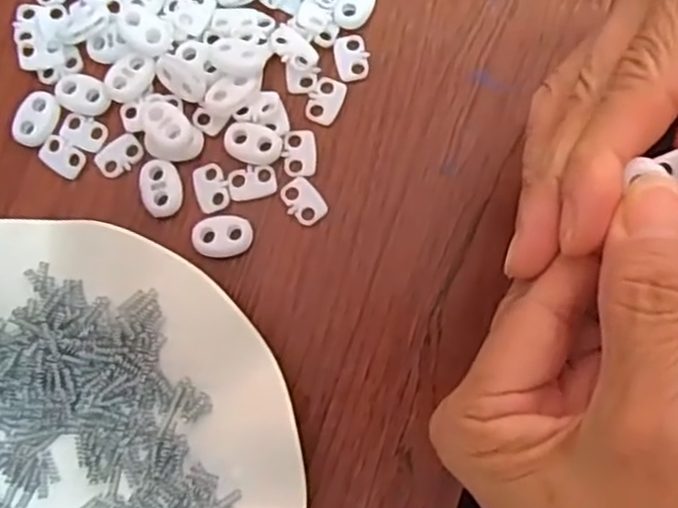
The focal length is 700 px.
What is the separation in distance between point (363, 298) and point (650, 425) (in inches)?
5.12

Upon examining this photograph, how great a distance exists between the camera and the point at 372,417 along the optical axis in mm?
257

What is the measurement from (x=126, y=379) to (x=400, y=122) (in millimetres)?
142

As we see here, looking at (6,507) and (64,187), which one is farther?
(64,187)

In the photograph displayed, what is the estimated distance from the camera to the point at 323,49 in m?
0.278

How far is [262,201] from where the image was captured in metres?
0.269

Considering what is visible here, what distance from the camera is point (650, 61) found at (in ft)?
0.548

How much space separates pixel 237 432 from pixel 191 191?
0.095 m

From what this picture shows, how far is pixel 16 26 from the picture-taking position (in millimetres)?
285

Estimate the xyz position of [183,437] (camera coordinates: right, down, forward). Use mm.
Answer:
(-55, 66, 249)

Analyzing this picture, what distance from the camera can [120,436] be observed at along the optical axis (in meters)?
0.250

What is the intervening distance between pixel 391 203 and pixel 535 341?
10.2 centimetres

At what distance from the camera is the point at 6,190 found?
273 millimetres

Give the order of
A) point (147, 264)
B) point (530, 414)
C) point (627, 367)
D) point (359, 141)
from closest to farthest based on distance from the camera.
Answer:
point (627, 367), point (530, 414), point (147, 264), point (359, 141)

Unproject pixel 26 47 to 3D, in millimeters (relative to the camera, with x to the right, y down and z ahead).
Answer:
(-127, -84, 283)

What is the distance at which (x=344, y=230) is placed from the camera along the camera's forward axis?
267mm

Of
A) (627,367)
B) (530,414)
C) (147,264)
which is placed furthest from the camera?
(147,264)

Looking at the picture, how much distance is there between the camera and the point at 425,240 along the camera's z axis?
26.5cm

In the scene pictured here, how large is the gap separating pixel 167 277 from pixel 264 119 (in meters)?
0.073

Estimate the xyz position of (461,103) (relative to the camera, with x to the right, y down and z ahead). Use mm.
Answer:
(48, -60, 275)

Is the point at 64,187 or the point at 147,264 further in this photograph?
the point at 64,187

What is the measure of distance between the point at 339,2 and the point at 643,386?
0.628ft

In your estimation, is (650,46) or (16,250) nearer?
(650,46)
